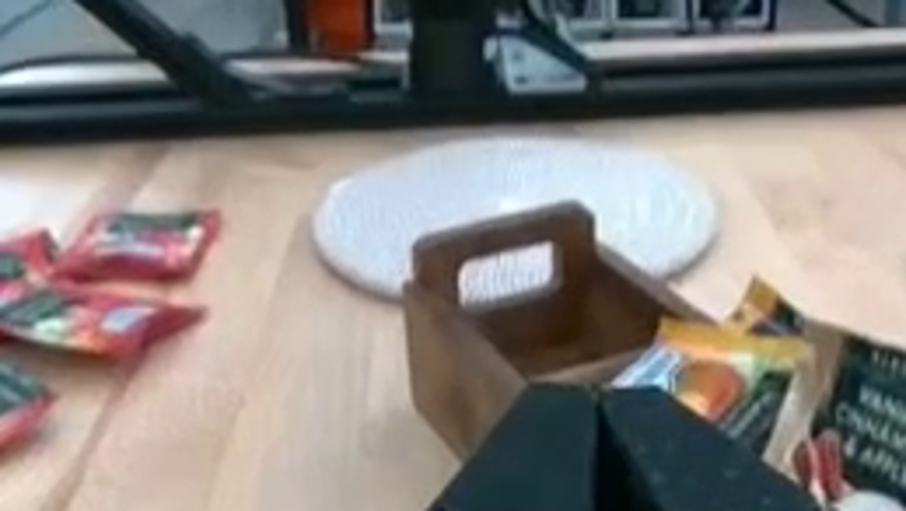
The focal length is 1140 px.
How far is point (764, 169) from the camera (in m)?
0.629
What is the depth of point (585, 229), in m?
0.427
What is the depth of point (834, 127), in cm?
68.8
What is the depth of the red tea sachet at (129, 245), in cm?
56.2
